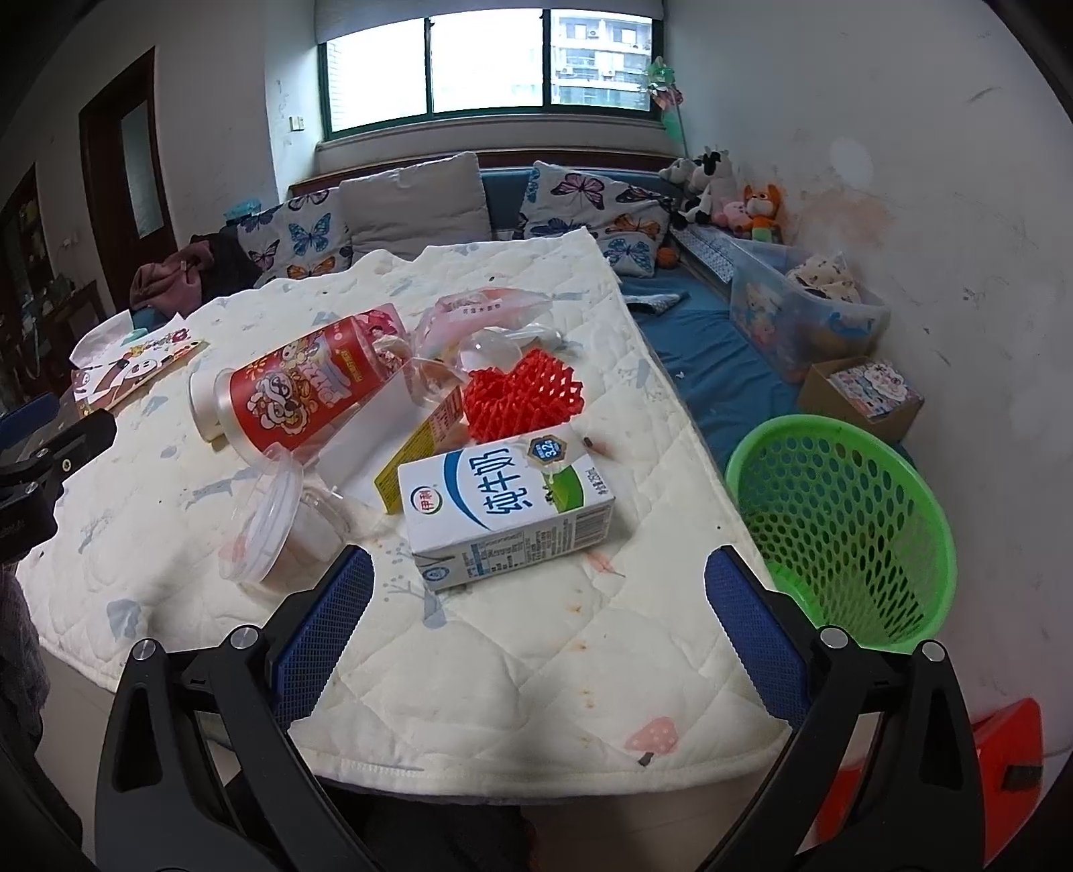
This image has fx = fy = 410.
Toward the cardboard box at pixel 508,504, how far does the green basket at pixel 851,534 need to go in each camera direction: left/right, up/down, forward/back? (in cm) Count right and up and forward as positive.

[-39.2, 8.7, -17.8]

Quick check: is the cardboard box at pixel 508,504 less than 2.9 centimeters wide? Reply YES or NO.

NO

